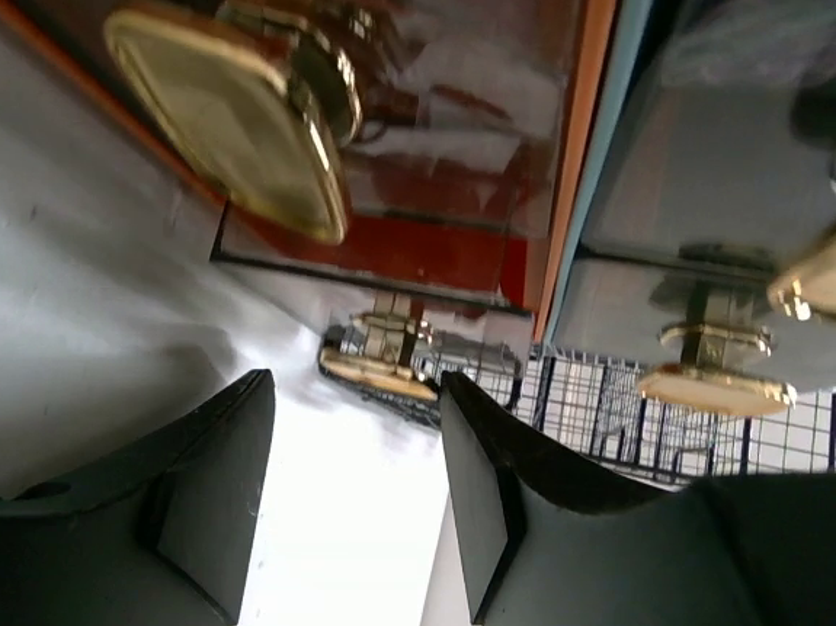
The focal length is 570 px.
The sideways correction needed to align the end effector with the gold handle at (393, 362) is 0.4 in right.
